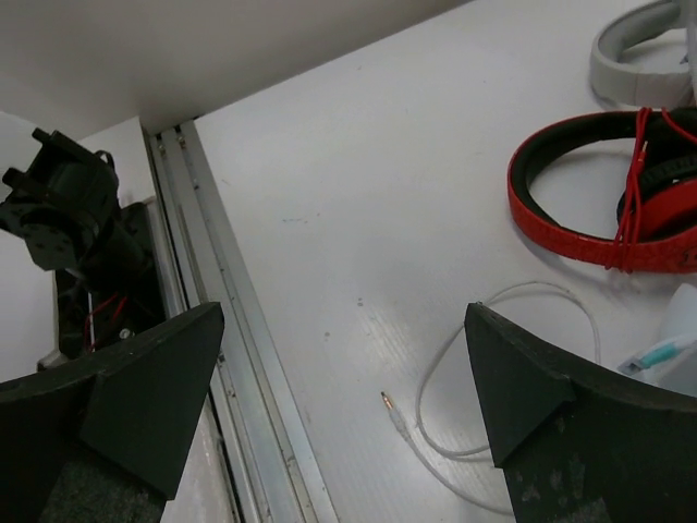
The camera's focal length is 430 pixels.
- To reach the earcup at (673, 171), what x, y, z offset in inches should be added to the fingertip position? Axes are the camera's: x right, y down, z forward.
= [8.9, -3.1, 5.7]
- How far and in which direction is the red headphones from the gripper's fingertips? Give it as x, y, z in inches using camera axes x right, y down, z forward.
= [8.6, -1.4, 6.0]
